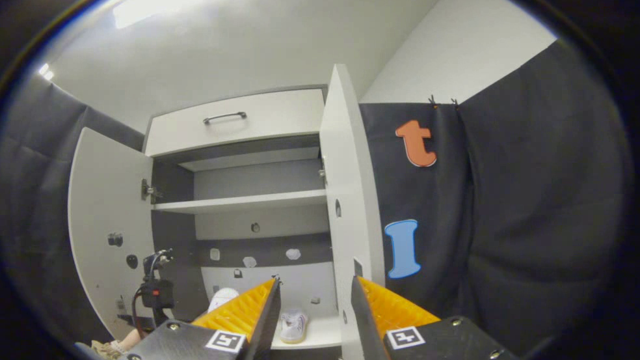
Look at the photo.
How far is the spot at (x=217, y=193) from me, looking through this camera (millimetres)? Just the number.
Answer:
703
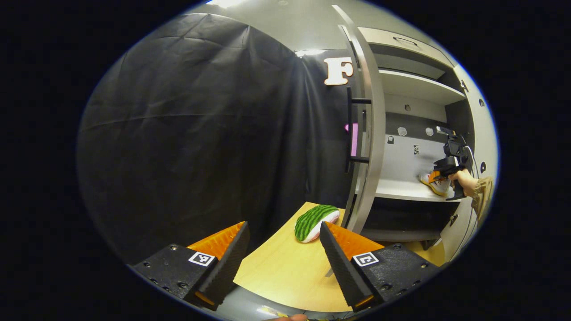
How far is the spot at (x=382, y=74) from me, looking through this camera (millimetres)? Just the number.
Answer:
284
